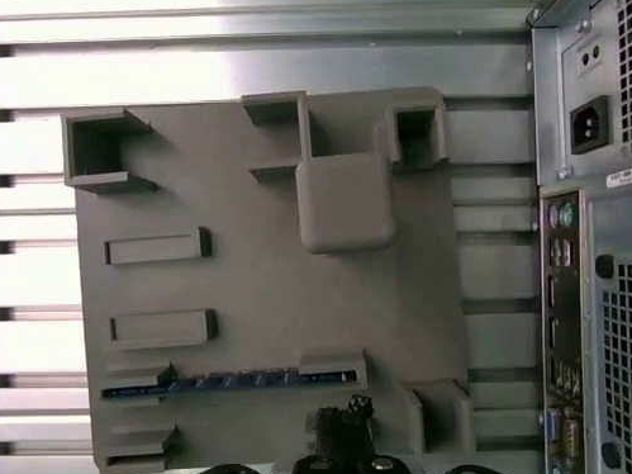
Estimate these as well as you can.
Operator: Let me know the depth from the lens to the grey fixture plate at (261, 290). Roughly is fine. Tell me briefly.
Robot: 29 cm.
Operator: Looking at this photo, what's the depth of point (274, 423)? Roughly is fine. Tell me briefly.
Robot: 28 cm from the camera.
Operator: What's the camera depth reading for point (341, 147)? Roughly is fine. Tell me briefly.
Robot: Roughly 29 cm.
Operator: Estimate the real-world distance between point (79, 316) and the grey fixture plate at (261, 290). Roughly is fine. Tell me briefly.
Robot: roughly 11 cm
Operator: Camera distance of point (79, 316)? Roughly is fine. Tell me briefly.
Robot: I'd say 29 cm.
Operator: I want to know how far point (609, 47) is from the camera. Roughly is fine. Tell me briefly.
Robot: Somewhere near 23 cm.
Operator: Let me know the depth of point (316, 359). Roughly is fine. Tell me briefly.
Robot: Somewhere near 27 cm.
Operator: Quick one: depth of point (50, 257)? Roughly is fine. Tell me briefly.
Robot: 29 cm.
